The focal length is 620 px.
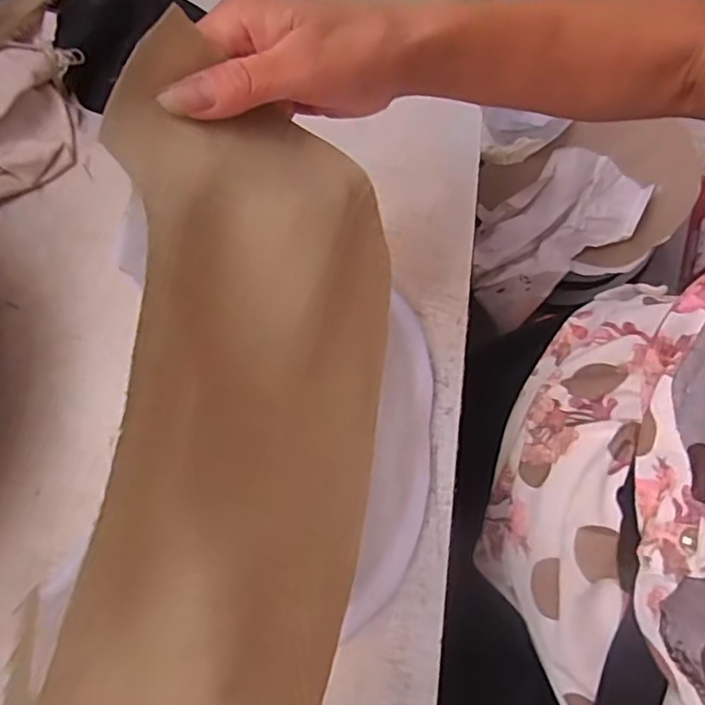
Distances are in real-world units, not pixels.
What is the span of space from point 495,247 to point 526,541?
362 mm

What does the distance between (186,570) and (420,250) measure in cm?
25.6

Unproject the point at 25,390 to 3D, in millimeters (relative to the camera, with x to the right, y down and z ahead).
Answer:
(-202, 22, 399)

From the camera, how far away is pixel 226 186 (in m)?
0.248

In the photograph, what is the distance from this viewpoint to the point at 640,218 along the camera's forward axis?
70.6 cm

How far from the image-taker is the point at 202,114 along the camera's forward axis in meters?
0.240

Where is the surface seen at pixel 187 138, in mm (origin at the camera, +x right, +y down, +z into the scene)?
(-65, -84, 241)

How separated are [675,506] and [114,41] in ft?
1.502

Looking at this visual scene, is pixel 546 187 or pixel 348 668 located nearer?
pixel 348 668

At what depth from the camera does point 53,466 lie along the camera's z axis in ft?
1.278

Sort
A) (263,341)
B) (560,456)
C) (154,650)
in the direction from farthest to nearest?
(560,456)
(263,341)
(154,650)

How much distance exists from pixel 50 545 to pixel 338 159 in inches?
10.81

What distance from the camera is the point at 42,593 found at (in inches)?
14.42

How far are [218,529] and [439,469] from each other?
168 mm

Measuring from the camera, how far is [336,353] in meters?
0.318

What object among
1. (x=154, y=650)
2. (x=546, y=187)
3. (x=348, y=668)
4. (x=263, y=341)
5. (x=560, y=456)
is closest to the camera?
(x=154, y=650)

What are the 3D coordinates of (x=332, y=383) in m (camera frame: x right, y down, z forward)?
(-0.009, 0.015, 0.319)

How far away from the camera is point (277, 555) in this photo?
0.923 feet

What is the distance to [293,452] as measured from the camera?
0.305m

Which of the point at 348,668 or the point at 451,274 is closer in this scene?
the point at 348,668

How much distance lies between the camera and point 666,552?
294mm

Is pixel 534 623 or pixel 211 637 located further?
pixel 534 623

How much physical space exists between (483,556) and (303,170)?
0.336m
